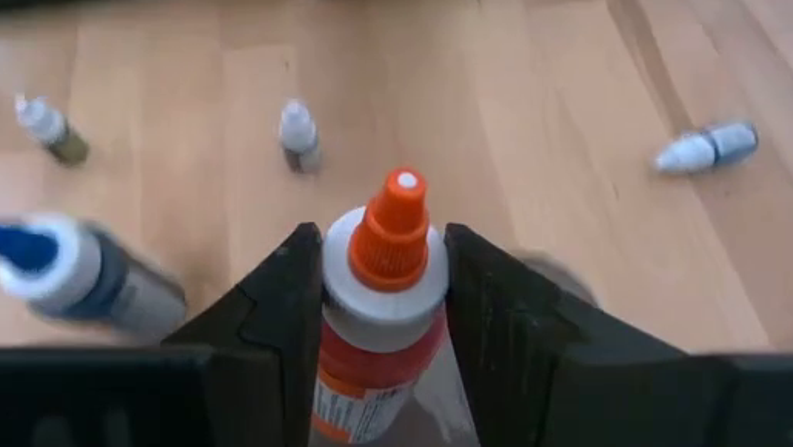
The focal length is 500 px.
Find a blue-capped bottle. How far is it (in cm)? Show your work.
Pixel: (71, 272)
Endpoints: (69, 319), (94, 225)
Apparent size = sqrt((94 - 69)^2 + (319 - 225)^2) = 97 px
Actual size: about 3.2 cm
Distance = focal length * actual size / apparent size = 500 * 3.2 / 97 = 16.5 cm
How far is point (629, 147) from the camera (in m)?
0.261
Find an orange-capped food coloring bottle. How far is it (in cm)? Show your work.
Pixel: (385, 261)
Endpoints: (327, 303), (442, 309)
Apparent size = sqrt((442 - 327)^2 + (309 - 303)^2) = 115 px
Actual size: about 2.2 cm
Distance = focal length * actual size / apparent size = 500 * 2.2 / 115 = 9.6 cm
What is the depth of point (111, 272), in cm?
17.1
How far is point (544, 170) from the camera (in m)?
0.259
